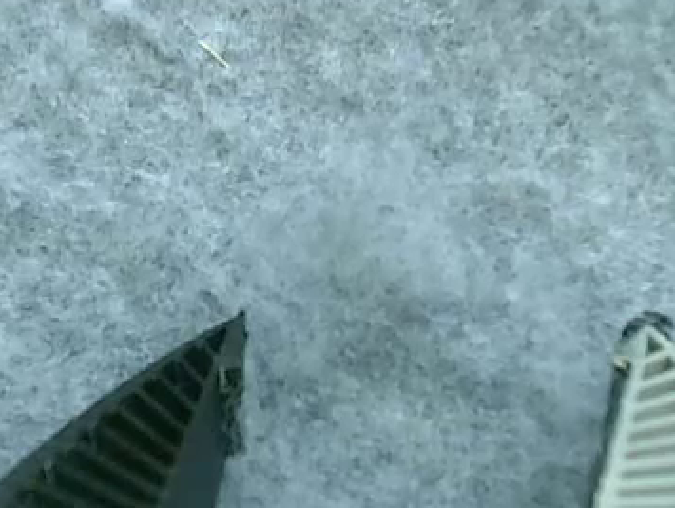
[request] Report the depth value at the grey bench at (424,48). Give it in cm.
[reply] 13.1
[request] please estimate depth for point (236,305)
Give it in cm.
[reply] 13.2
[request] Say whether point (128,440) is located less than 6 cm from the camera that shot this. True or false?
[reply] False
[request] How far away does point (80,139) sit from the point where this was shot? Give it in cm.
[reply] 13.3
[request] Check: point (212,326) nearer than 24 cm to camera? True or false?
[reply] True
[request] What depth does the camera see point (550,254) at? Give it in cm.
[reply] 13.1
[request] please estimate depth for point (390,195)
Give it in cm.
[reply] 13.2
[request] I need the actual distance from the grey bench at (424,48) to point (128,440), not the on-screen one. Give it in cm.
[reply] 7.2
